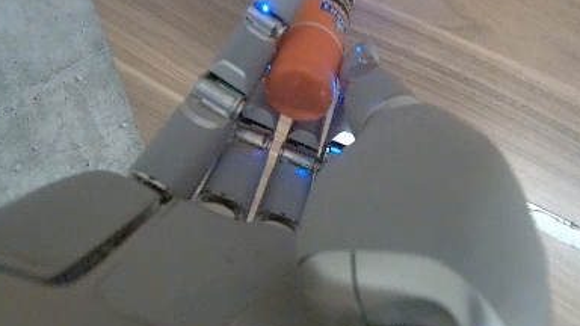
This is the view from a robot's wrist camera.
Q: what is distance of the spot at (138, 77) to the camera
Measure in millimeters.
A: 400 mm
Q: Report the point-to-point distance between the point at (311, 15) and the spot at (55, 30). Measure in millimeters.
A: 320 mm
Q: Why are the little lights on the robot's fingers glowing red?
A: They're glowing blue, not red.
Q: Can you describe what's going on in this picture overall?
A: A grey robotic hand with jointed fingers and small glowing blue lights is seen up close, with a rounded orange object at its fingers. Behind it is a brown wood-grain surface, with a patch of grey, concrete-like surface on the left.
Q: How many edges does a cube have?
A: Twelve edges.
Q: Depth comparison between the point at (311, 15) and the spot at (101, 95): which is farther?
A: the spot at (101, 95)
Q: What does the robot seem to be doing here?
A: It seems to be grasping or holding an orange object with its fingers.
